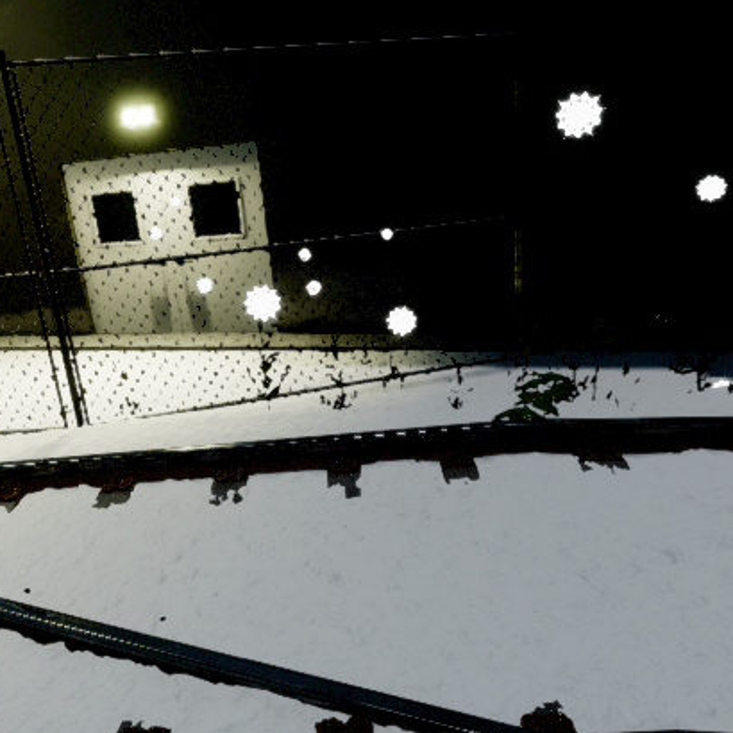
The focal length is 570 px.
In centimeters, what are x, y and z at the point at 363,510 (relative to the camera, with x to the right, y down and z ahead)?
(-3, 79, 325)

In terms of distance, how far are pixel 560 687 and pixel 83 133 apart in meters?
7.97

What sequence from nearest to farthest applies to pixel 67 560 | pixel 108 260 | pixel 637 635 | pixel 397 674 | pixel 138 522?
1. pixel 397 674
2. pixel 637 635
3. pixel 67 560
4. pixel 138 522
5. pixel 108 260

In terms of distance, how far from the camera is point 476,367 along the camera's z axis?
6050 millimetres

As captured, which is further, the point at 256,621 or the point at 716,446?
the point at 716,446

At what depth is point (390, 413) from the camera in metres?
4.43

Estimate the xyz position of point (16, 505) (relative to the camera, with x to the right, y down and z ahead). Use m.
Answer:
(-2.22, 0.87, 3.50)

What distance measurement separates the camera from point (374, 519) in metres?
3.16

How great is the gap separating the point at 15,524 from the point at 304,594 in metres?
1.94

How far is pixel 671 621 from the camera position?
2.42 metres

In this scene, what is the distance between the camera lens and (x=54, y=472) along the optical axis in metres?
3.66

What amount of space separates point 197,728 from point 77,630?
70 cm

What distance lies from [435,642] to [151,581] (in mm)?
1365

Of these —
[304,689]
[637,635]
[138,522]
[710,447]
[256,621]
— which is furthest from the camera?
[710,447]

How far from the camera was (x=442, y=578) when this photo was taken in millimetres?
2716

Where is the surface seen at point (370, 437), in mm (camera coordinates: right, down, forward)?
(9, 435, 3669)

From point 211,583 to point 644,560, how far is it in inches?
78.4

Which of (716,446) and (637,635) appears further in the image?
(716,446)

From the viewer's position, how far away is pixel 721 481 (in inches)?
132

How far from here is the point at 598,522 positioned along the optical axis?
3043 mm

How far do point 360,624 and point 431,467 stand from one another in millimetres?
1346

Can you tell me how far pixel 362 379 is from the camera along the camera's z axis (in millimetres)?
5542

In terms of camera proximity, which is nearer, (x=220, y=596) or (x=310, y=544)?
(x=220, y=596)
